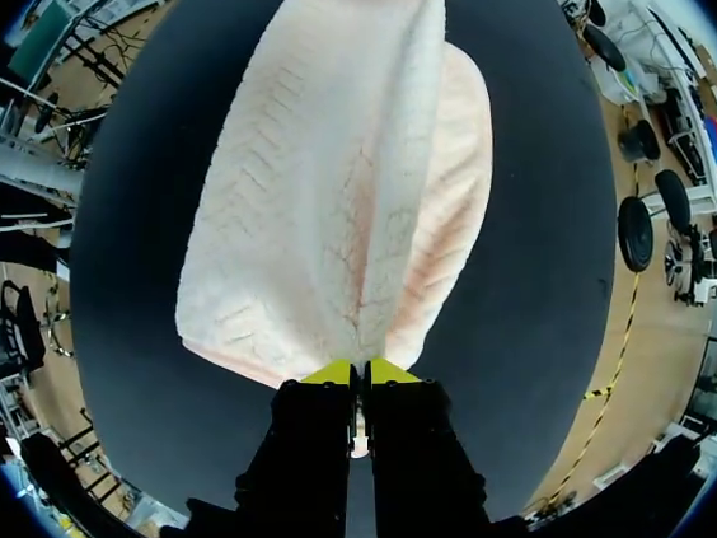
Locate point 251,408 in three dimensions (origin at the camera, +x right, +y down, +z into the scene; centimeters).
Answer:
(-9.7, 12.6, 20.4)

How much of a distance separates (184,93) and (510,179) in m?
0.352

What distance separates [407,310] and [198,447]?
267mm

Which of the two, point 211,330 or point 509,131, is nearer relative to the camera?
point 211,330

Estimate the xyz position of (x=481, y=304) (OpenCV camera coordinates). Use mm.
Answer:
(101, 30, 203)

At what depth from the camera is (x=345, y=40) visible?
18.1 cm

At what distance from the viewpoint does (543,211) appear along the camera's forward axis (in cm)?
20.2

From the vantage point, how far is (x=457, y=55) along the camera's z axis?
6.98 inches

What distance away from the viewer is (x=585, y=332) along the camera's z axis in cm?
20.3

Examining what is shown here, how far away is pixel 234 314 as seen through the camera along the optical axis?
0.567ft

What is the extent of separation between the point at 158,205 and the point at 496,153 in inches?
12.78

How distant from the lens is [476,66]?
18.4 centimetres

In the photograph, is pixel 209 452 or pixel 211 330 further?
pixel 209 452

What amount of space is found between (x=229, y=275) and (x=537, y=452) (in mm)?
367

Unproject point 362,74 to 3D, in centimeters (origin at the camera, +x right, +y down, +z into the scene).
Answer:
(0.3, -16.2, 18.1)

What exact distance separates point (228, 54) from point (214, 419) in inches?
15.40

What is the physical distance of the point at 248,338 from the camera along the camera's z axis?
17.0cm

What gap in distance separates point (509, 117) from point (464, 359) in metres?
0.231

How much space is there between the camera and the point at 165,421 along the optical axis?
0.205 m

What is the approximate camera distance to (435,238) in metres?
0.176
